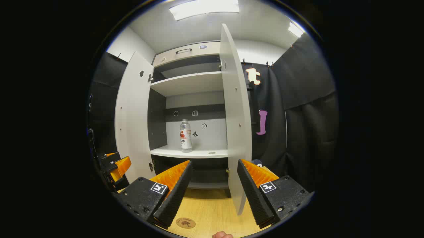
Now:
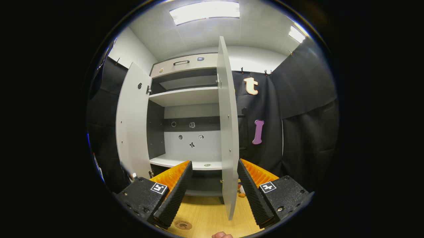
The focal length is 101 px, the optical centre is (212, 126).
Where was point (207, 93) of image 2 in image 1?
[211, 79]
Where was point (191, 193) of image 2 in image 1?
[194, 186]
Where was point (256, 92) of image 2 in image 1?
[259, 82]
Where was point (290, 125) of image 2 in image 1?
[294, 115]
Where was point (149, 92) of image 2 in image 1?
[151, 80]
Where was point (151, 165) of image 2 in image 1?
[151, 156]
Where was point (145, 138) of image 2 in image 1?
[146, 127]
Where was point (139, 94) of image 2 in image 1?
[141, 81]
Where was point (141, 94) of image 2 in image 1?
[143, 81]
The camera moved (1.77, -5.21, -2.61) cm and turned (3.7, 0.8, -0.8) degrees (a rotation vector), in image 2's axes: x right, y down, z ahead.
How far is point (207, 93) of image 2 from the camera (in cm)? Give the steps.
Same point in image 1: (211, 79)
Lens distortion: too large to triangulate
Estimated depth: about 52.5 cm
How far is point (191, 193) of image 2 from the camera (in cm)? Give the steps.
Same point in image 1: (194, 186)
Lens distortion: too large to triangulate
Estimated depth: about 42.5 cm
